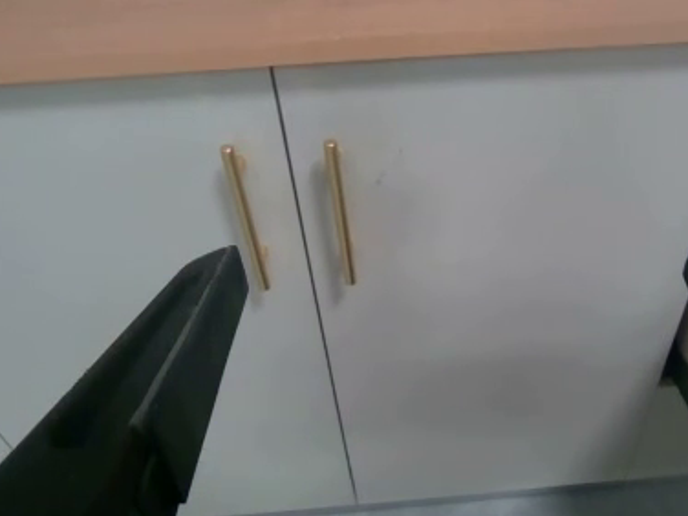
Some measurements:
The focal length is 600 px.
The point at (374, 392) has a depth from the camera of 0.67m.
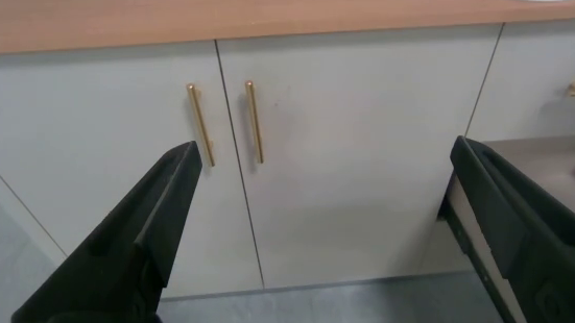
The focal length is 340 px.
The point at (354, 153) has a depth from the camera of 0.57m.
